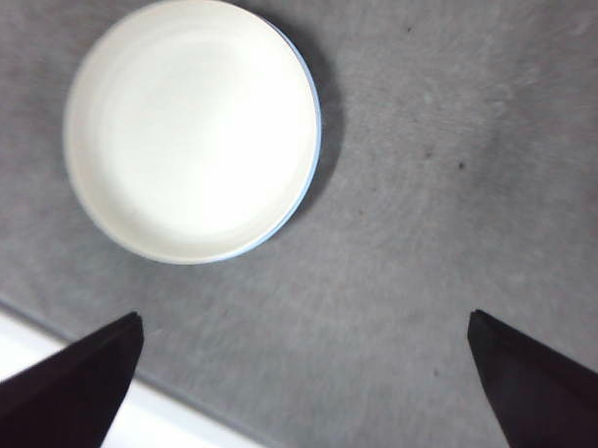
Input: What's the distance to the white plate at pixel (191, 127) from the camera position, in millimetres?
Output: 363
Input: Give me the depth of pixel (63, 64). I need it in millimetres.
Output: 410
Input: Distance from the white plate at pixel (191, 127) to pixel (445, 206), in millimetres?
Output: 209
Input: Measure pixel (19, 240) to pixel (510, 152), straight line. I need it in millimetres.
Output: 432
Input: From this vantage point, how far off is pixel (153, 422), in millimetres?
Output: 384
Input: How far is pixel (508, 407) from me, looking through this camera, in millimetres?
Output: 103
